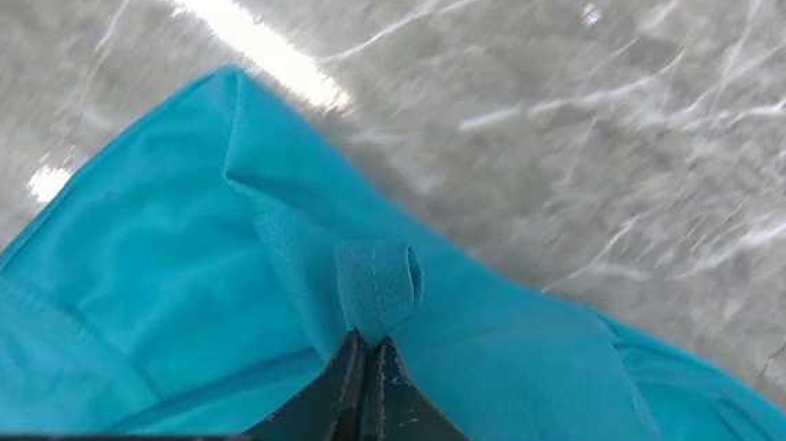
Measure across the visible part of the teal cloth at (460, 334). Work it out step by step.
Real span ~ 32.9 cm
Edges: (20, 235), (767, 403)
Span in pixels = sqrt((767 - 20)**2 + (403 - 235)**2) = 766 px
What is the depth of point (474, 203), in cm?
22.0
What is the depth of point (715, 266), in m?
0.25
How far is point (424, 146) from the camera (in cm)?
21.1
